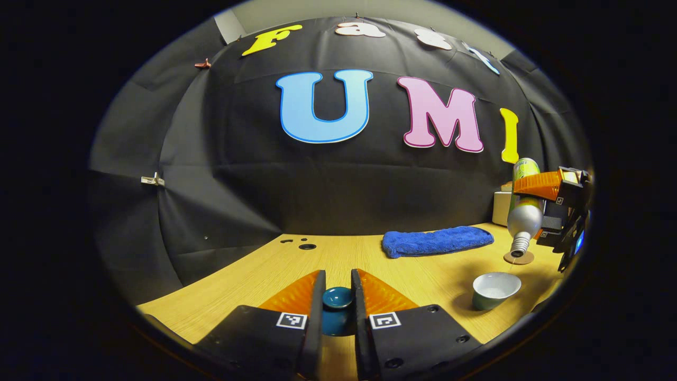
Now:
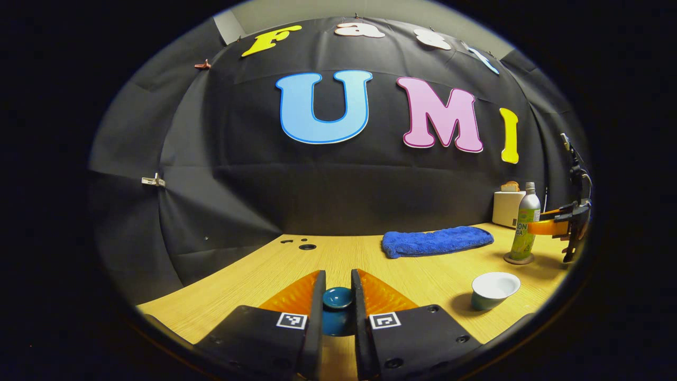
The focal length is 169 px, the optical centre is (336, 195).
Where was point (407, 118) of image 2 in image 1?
[408, 117]
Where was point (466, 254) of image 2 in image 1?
[466, 254]
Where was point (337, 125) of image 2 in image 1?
[338, 124]
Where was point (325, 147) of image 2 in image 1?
[325, 146]
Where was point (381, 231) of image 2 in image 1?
[381, 231]
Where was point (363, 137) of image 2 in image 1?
[363, 137]
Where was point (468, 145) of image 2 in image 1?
[469, 145]
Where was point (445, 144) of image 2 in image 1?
[446, 143]
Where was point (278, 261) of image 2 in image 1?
[279, 260]
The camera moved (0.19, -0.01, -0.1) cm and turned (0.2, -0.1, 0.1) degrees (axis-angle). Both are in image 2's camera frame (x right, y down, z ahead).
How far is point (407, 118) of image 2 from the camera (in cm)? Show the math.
Same point in image 1: (408, 117)
Lens distortion: too large to triangulate
Estimated depth: about 48.1 cm
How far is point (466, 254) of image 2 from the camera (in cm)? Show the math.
Same point in image 1: (466, 254)
Lens distortion: too large to triangulate
Estimated depth: about 32.1 cm
